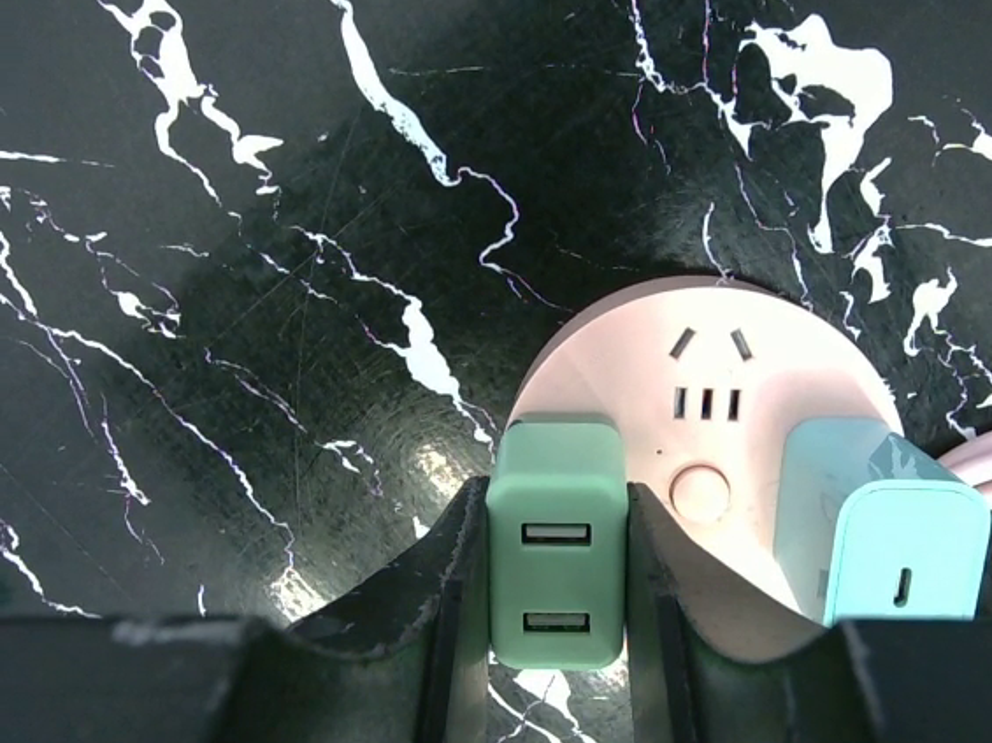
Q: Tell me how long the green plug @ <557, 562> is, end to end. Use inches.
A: approximately 2.0 in
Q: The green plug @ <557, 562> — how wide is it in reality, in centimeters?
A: approximately 2.1 cm
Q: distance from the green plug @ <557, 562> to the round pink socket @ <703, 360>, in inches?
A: approximately 2.5 in
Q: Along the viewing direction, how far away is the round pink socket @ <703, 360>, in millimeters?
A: approximately 160 mm
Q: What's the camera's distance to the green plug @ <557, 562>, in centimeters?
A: approximately 12.0 cm
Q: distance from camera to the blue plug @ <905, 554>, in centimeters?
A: approximately 12.4 cm
